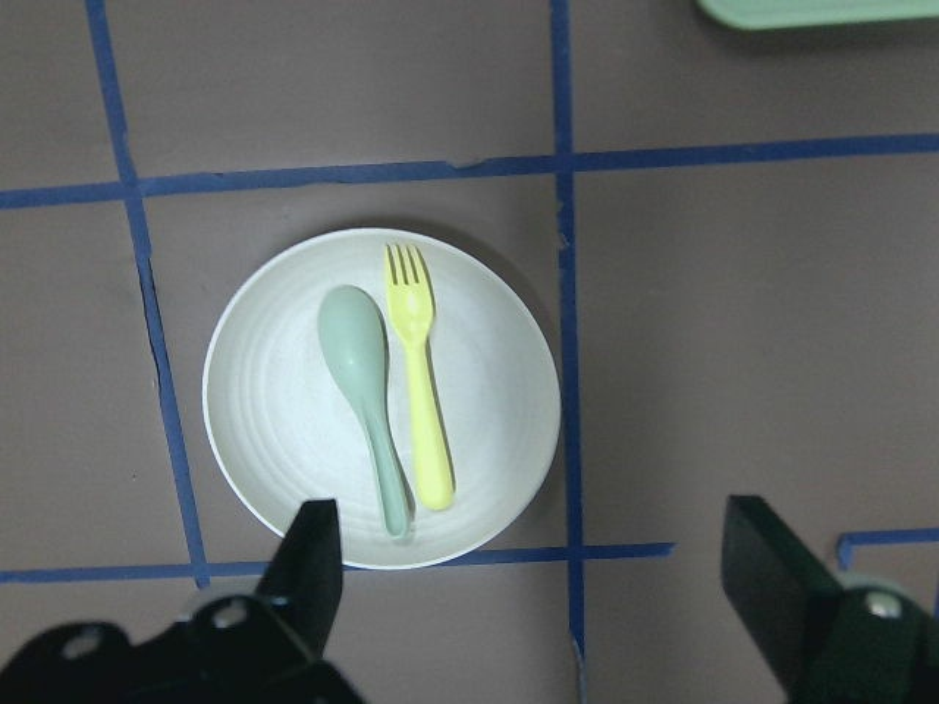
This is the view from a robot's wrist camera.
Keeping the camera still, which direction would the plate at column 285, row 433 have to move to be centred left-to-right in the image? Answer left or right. right
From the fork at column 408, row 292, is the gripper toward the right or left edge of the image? right
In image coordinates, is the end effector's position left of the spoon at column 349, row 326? no
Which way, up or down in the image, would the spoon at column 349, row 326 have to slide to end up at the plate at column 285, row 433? down
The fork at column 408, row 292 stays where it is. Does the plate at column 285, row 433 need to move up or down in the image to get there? up
